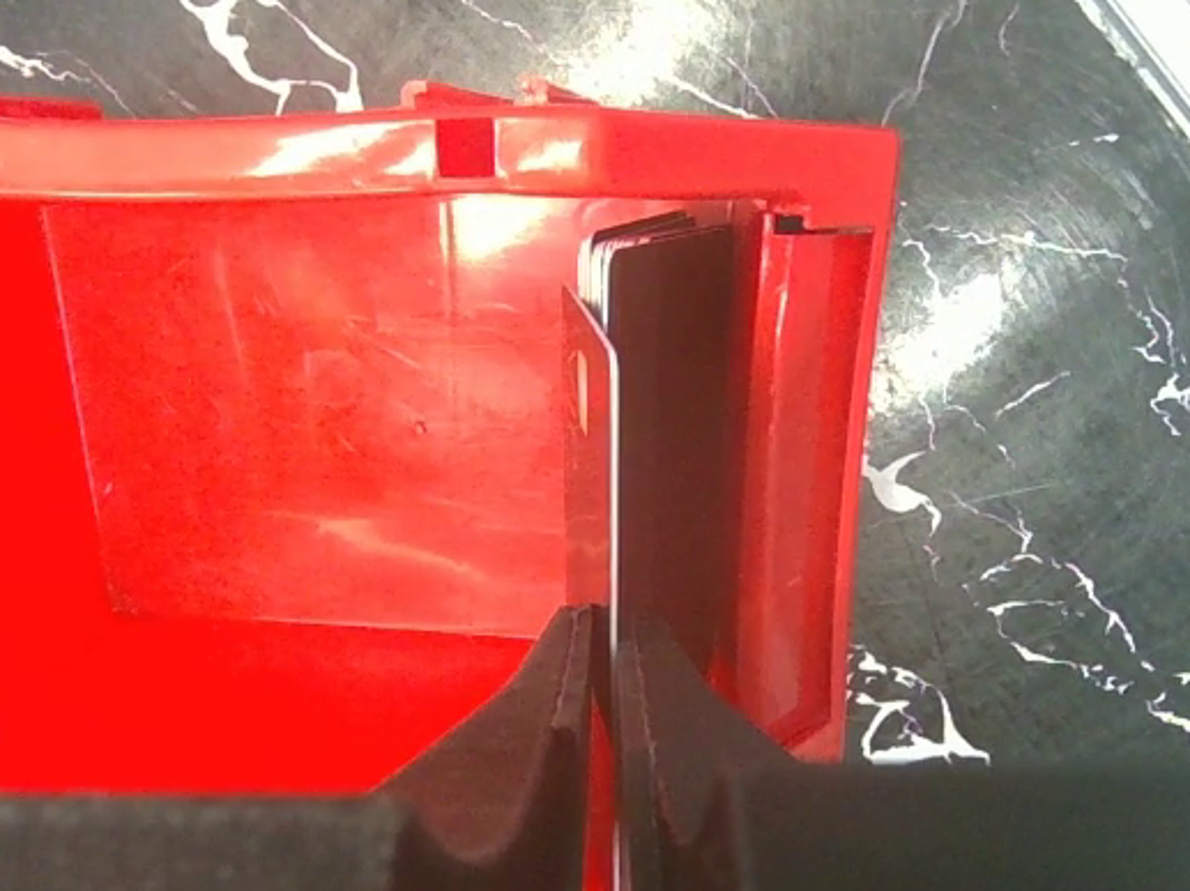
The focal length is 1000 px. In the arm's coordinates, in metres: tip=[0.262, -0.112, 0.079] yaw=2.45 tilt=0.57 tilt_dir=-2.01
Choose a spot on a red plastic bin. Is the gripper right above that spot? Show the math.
Red plastic bin: pixel (120, 401)
Where the gripper would land: (628, 482)
Error right in the image ≈ -0.106 m
Error up in the image ≈ 0.018 m
Image right, in the arm's axes = (cos(yaw), sin(yaw)) = (cos(2.45), sin(2.45)) = (-0.770, 0.638)
Image up, in the arm's axes = (-sin(yaw), cos(yaw)) = (-0.638, -0.770)
Move = error right × image right + error up × image up = -0.106 × (-0.770, 0.638) + 0.018 × (-0.638, -0.770) = (0.070, -0.081) m
New position = tip + move = (0.262, -0.112) + (0.070, -0.081) = (0.332, -0.193) m
Distance to move = √(0.070² + (-0.081)²) = 0.107 m
Lined up (within 0.02 m)? 0.107 ≥ 0.02, so no
